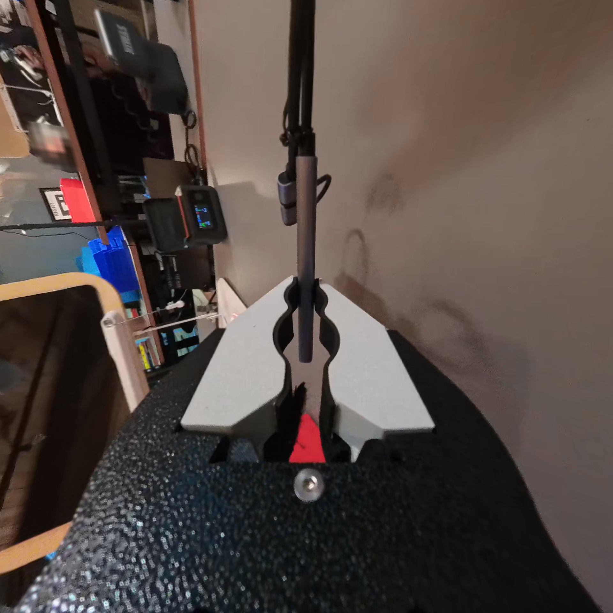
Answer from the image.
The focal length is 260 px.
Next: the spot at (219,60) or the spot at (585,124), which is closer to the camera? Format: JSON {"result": "spot at (585,124)"}
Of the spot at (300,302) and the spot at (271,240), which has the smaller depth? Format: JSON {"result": "spot at (300,302)"}
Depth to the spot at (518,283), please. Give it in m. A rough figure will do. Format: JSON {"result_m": 0.12}
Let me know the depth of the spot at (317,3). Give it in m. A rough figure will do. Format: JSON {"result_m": 0.16}
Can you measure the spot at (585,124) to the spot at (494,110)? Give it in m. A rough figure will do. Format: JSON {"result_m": 0.03}
